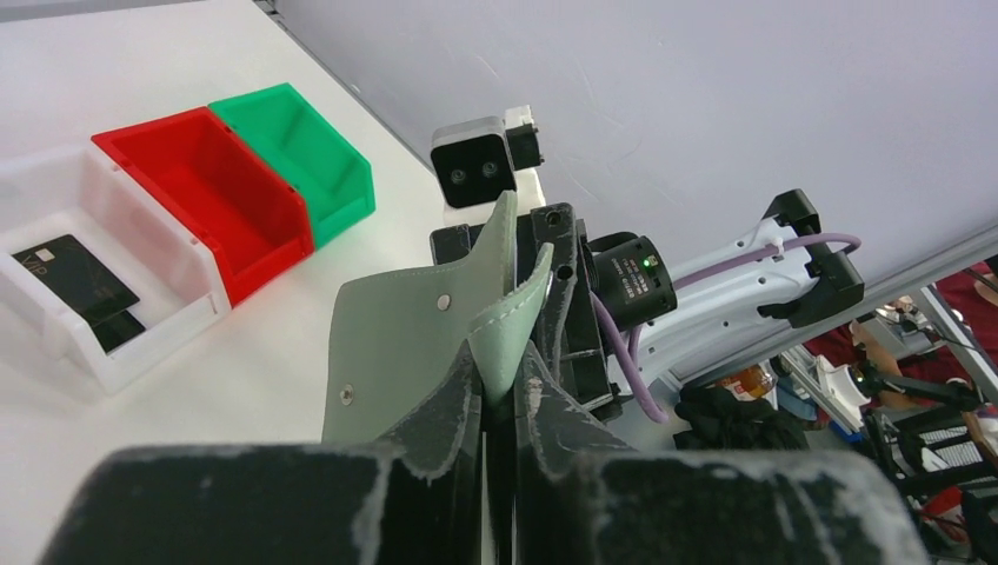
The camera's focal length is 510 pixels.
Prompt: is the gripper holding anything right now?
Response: Yes, it's pinching a grey-green leather-like item with stitched edges and metal snaps.

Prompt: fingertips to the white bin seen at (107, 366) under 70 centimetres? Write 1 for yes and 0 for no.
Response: 1

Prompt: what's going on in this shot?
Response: A wrist camera view of a gripper over a white table with white, red and green bins on the left and another robot arm to the right.

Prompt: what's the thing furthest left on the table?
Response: a white plastic bin

